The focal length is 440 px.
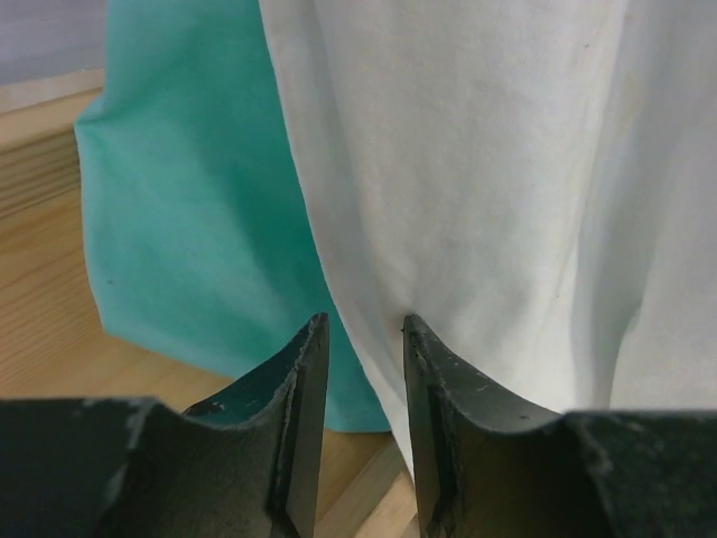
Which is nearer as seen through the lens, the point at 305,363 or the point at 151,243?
the point at 305,363

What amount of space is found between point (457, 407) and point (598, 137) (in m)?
0.11

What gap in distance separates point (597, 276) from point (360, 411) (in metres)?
0.12

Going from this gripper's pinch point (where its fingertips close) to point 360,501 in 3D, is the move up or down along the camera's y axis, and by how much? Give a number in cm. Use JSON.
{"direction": "down", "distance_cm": 7.5}

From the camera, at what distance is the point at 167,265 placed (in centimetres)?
20.4

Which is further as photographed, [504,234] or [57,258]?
[57,258]

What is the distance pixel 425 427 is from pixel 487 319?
6.9 centimetres

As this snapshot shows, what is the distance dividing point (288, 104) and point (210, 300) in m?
0.11

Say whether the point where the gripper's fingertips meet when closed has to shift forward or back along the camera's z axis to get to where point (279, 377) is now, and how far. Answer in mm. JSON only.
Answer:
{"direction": "back", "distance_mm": 57}

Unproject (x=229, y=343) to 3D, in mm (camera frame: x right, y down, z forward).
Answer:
(-64, 35, 205)

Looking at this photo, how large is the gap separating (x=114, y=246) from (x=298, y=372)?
0.478 feet

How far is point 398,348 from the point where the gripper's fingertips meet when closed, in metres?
0.02

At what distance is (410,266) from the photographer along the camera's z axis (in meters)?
0.14

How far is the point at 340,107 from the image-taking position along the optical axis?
12.7cm

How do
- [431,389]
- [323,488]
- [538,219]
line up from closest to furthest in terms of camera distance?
1. [431,389]
2. [538,219]
3. [323,488]

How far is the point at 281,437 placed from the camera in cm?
6.6

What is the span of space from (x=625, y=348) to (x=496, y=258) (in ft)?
0.21

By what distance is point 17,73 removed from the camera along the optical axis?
230 millimetres

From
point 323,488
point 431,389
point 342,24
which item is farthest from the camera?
point 323,488

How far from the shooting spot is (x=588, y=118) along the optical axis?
134mm

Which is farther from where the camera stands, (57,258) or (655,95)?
(57,258)

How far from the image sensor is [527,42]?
4.46 inches

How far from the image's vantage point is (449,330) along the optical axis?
15.0cm

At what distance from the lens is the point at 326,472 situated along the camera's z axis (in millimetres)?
195

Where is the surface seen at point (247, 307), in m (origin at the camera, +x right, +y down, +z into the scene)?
(-0.057, 0.019, 0.214)

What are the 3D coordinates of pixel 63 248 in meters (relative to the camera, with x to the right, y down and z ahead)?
(-0.144, -0.010, 0.208)

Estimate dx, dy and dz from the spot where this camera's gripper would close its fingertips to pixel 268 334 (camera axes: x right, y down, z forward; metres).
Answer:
(-0.048, 0.013, 0.065)
